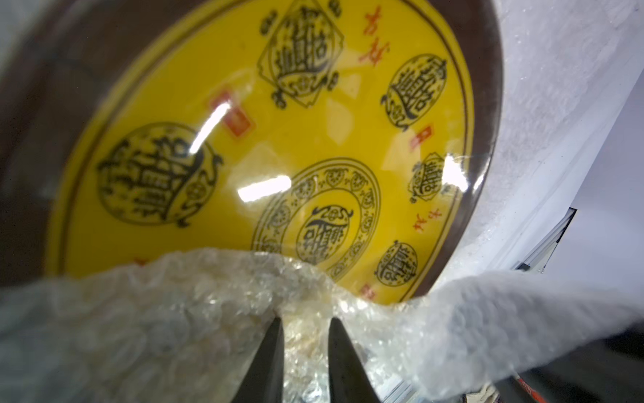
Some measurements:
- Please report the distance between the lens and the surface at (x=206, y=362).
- 0.082m.
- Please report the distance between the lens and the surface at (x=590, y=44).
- 0.166m.
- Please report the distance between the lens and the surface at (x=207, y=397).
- 0.085m.
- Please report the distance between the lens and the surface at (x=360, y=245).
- 0.109m.
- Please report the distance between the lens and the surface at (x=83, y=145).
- 0.047m.
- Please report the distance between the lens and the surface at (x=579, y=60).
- 0.166m.
